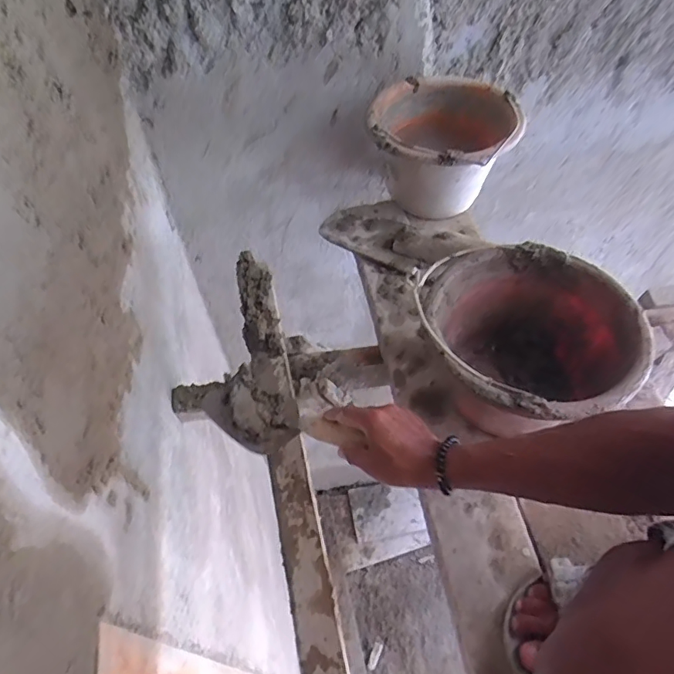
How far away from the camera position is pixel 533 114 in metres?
1.140

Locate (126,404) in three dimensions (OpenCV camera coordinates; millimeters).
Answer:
(-248, 79, 600)

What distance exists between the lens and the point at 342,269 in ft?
4.447

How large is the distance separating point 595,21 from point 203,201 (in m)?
0.867

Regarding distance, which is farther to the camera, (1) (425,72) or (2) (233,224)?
(2) (233,224)

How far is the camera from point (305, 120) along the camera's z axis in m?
0.995

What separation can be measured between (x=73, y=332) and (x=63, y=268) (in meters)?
0.060

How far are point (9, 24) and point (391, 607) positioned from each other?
2653 mm

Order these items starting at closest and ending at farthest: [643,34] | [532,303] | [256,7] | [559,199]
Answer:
1. [532,303]
2. [256,7]
3. [643,34]
4. [559,199]

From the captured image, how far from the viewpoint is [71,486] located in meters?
0.423

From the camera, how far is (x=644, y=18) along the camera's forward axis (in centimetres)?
104.5

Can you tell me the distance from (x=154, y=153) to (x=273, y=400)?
0.590 m

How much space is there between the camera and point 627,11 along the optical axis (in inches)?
40.57

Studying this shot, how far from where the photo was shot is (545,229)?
1526mm

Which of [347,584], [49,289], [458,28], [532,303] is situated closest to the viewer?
[49,289]

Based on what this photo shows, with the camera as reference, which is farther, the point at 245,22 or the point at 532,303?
the point at 245,22

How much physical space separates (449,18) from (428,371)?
2.133ft

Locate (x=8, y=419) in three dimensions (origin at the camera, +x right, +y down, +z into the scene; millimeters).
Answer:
(-222, 56, 345)

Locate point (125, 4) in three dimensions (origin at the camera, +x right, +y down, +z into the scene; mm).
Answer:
(-328, -516, 807)

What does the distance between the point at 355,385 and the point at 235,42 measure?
23.83 inches

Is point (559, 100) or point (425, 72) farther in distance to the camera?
point (559, 100)

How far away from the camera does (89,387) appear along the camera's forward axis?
0.499 metres

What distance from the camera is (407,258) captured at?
88.7 centimetres
